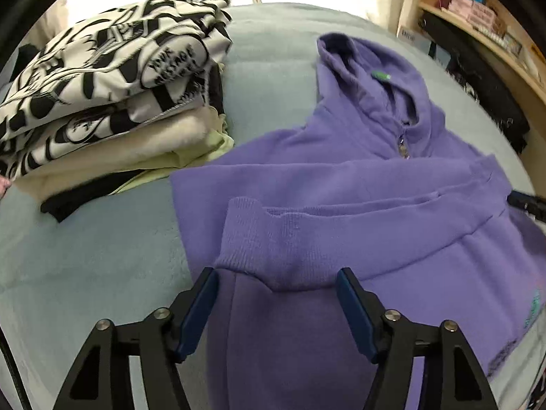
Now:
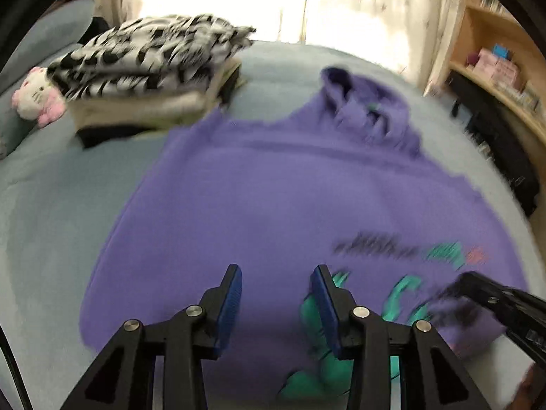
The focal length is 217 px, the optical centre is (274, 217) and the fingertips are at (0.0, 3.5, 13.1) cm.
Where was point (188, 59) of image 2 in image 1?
[172, 68]
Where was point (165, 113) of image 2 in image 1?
[154, 151]
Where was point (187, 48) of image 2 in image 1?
[162, 52]
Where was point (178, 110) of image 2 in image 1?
[173, 143]
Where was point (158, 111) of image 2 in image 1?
[144, 151]
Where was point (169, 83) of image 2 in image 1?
[146, 111]
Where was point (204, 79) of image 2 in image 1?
[199, 90]
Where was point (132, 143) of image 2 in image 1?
[120, 196]
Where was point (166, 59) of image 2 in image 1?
[132, 76]
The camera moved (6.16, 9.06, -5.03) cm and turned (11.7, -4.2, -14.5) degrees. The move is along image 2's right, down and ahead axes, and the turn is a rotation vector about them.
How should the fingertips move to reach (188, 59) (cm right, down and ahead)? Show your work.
Same point in image 1: (172, 68)
Lens distortion: too large to triangulate
Estimated depth ≈ 18.7 cm
Right of the camera ≈ -9.9 cm
Down from the camera ≈ -18.3 cm
Offset = (right, down, depth) - fingertips = (-9.9, -18.3, 18.7) - (0.0, 3.5, 13.1) = (-9.9, -21.8, 5.6) cm
Would the fingertips close on that exact spot? no
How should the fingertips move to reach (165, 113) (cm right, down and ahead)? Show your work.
Same point in image 1: (154, 151)
Lens distortion: too large to triangulate
Estimated depth ≈ 23.5 cm
Right of the camera ≈ -14.4 cm
Down from the camera ≈ -13.7 cm
Offset = (right, down, depth) - fingertips = (-14.4, -13.7, 23.5) - (0.0, 3.5, 13.1) = (-14.4, -17.2, 10.4) cm
Would the fingertips close on that exact spot? no
